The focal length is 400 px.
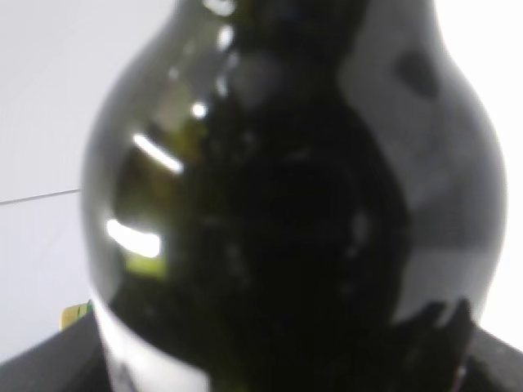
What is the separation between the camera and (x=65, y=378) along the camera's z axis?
6.3 centimetres

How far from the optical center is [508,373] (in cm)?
6.6

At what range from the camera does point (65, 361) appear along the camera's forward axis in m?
0.07

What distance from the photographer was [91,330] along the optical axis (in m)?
0.08

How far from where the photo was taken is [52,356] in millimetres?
70

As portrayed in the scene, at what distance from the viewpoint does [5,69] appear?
348 millimetres
